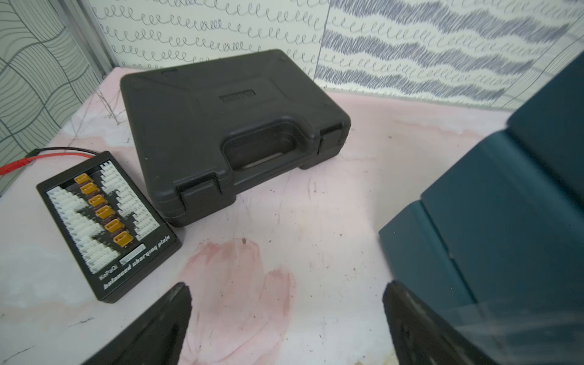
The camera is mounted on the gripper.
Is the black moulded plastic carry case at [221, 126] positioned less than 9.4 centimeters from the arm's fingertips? nope
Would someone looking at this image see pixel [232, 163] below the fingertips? nope
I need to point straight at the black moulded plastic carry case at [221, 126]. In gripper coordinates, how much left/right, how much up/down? left 7.0 centimeters, up 3.5 centimeters
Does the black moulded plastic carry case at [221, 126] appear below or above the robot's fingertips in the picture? above
